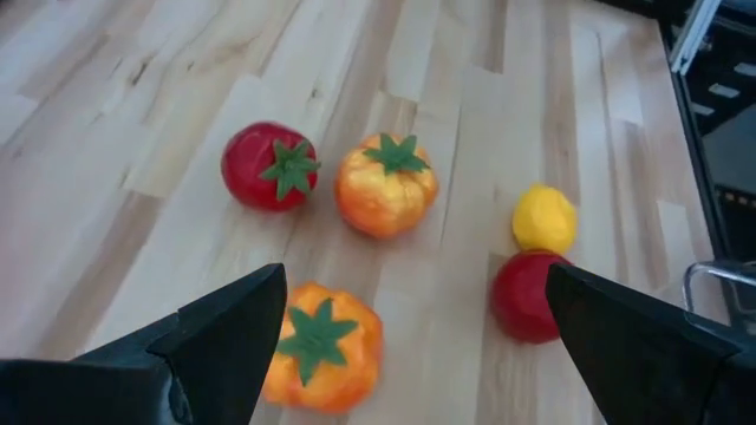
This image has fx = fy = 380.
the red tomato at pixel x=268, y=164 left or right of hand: Left
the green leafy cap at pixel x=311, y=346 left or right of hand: Left
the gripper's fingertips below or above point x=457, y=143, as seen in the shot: Below
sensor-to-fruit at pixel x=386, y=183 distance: 27 cm
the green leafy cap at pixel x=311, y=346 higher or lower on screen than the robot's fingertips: Lower
